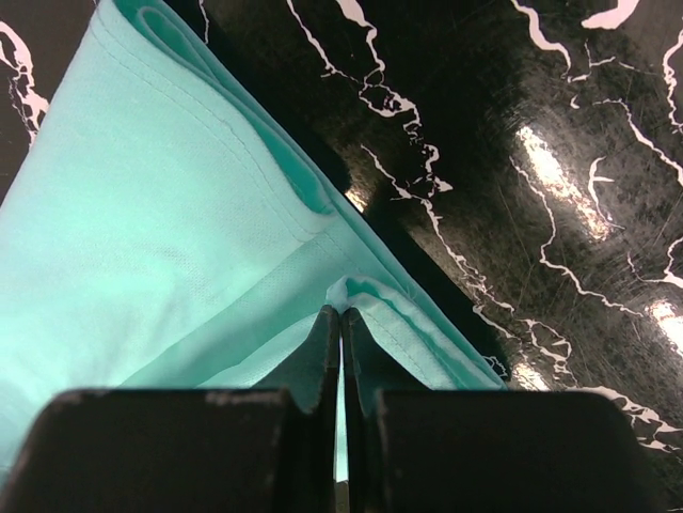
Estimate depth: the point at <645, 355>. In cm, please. Approximately 16.4 centimeters.
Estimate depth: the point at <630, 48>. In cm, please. Approximately 11.2 centimeters.
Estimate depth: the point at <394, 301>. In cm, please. Approximately 16.3 centimeters.
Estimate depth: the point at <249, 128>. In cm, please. Approximately 13.9 centimeters.
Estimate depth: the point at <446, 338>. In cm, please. Approximately 17.1 centimeters.
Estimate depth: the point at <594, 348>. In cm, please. Approximately 16.7 centimeters.
